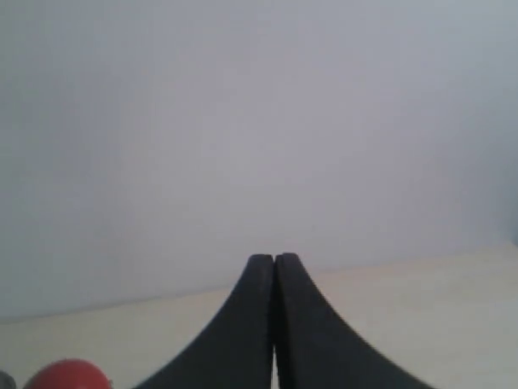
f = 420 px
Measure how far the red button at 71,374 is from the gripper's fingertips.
41.0 cm
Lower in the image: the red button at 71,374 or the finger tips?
the red button at 71,374
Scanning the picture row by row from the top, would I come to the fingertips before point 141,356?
yes
